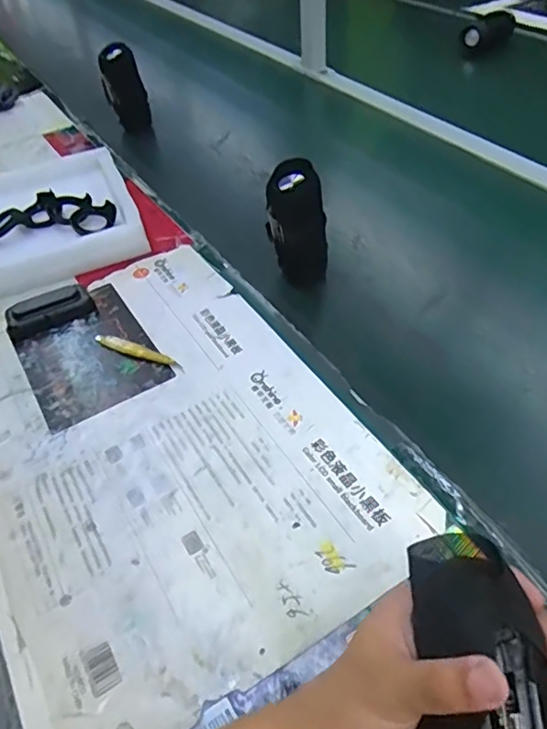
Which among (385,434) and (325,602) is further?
(385,434)

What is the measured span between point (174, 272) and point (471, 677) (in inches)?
24.56

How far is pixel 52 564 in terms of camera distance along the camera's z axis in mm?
497

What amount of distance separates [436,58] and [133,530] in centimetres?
168.3

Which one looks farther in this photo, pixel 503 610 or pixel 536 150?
pixel 536 150

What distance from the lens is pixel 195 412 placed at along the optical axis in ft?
1.983

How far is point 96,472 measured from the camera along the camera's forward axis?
563 millimetres

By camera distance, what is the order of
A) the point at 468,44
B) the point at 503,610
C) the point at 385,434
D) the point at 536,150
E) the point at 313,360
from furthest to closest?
the point at 536,150 > the point at 468,44 > the point at 313,360 > the point at 385,434 > the point at 503,610

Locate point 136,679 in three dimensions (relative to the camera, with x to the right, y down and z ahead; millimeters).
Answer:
(-103, 236, 425)

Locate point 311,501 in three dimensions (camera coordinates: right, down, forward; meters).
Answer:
(0.035, 0.126, 0.520)

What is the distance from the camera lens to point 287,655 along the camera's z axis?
0.431 metres

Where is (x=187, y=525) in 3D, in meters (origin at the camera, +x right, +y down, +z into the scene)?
(-0.078, 0.146, 0.513)

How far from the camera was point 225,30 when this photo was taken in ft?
3.969

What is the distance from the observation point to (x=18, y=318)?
0.712 m

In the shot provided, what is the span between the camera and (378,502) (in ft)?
1.688

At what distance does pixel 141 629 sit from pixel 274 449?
20.0 centimetres

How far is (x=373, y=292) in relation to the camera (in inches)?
28.76

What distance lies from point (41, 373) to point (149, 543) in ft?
0.905

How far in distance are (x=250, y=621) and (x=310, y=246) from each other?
0.450 meters

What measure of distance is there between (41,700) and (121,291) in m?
0.492

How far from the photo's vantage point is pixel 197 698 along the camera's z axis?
41.5cm

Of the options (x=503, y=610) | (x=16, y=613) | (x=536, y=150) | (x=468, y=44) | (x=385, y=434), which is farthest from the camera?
(x=536, y=150)

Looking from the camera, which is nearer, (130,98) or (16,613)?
(16,613)
